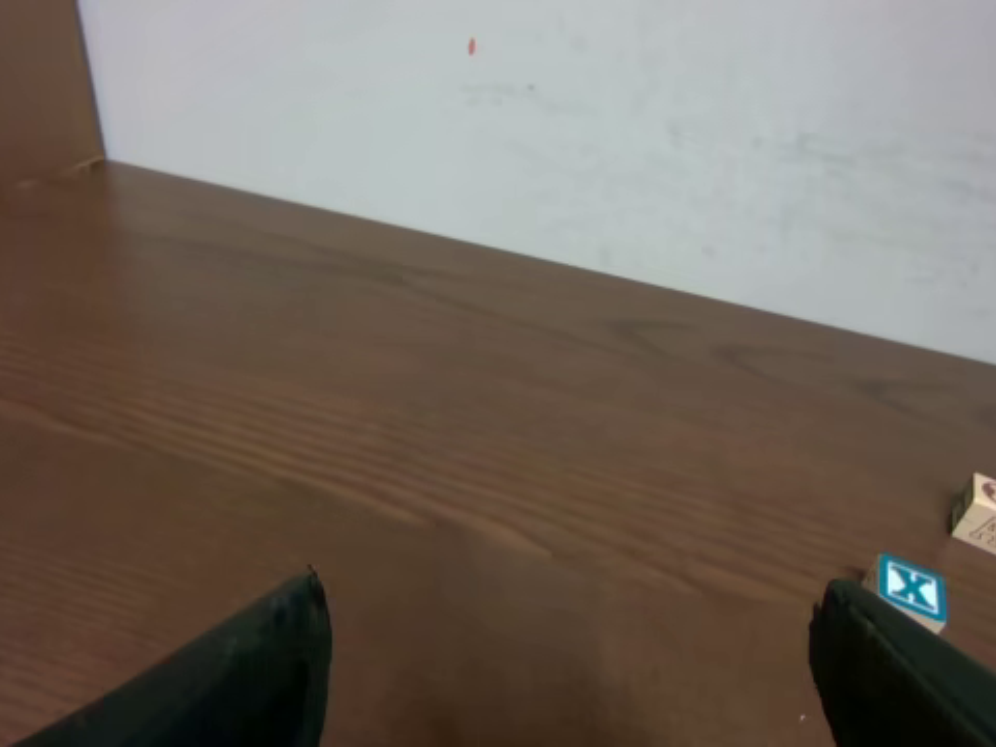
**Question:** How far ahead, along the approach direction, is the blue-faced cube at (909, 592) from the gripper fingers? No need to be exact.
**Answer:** Approximately 6 inches.

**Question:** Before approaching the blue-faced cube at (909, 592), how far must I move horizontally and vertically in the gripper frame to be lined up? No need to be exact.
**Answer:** Right 6 inches, down 6 inches.

